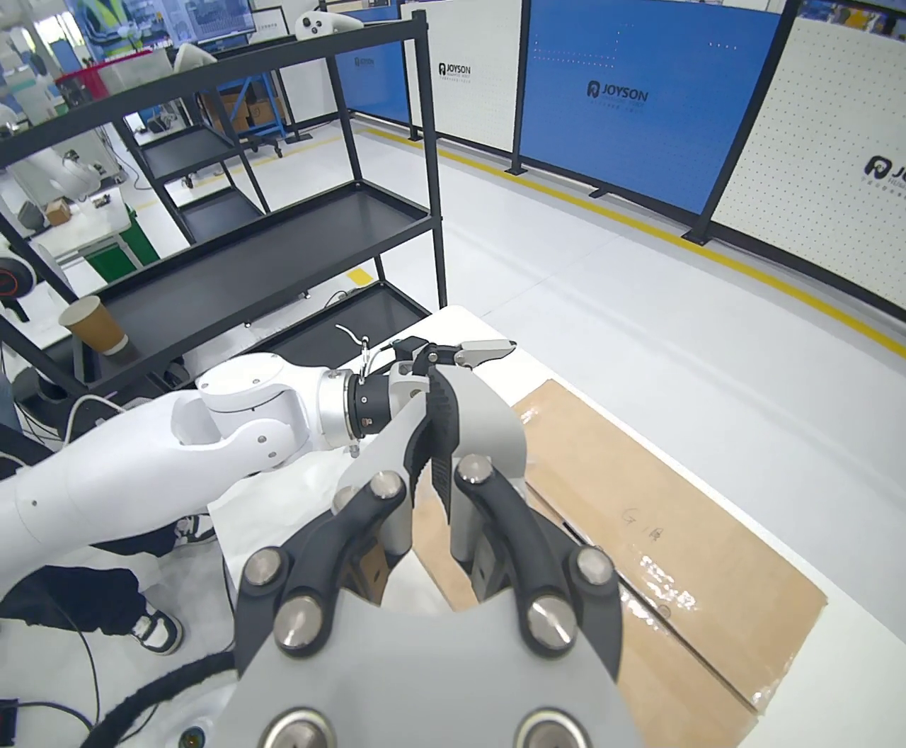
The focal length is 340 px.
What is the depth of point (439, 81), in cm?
280.7
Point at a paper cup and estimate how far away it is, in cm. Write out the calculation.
Pixel: (92, 326)
Endpoints: (80, 339), (110, 315)
Apparent span = √((110 − 80)² + (339 − 315)²) = 38 px
Real span ≈ 6.0 cm
Depth = focal length × real span / apparent span = 340 × 6.0 / 38 = 53.7 cm
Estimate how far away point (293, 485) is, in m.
0.513
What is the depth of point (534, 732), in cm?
4.5
